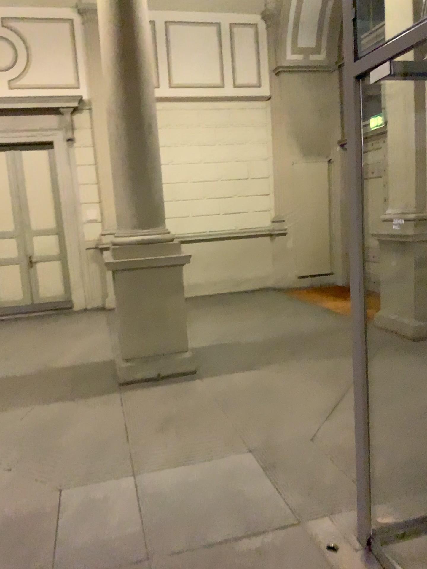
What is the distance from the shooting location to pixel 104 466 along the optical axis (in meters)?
3.37

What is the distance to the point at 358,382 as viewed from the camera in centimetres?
230

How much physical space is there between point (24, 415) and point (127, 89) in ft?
11.0

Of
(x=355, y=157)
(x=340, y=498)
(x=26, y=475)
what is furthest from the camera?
(x=26, y=475)

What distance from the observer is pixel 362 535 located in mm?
2383

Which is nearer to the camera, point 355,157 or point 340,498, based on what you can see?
point 355,157

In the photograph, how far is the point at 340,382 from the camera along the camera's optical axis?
4.64 meters

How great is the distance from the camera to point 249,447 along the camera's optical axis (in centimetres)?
351

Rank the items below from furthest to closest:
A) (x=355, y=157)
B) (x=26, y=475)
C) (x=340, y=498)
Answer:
1. (x=26, y=475)
2. (x=340, y=498)
3. (x=355, y=157)

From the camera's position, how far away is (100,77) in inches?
194

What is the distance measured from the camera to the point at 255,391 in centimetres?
454

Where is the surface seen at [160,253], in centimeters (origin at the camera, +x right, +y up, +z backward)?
(-55, 26, -499)

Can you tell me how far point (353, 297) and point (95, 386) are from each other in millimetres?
3484

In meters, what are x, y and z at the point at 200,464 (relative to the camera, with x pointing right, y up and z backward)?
(-0.09, -1.30, -3.31)

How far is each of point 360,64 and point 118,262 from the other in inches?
131

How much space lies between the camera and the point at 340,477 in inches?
120

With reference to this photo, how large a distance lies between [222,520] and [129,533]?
0.53m

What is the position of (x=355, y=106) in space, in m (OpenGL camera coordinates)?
(0.65, 0.78, -2.15)

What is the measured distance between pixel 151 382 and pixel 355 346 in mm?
3111

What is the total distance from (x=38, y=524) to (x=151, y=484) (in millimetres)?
710

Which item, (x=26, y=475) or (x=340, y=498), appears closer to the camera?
(x=340, y=498)

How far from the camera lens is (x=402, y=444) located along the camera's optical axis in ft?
11.1
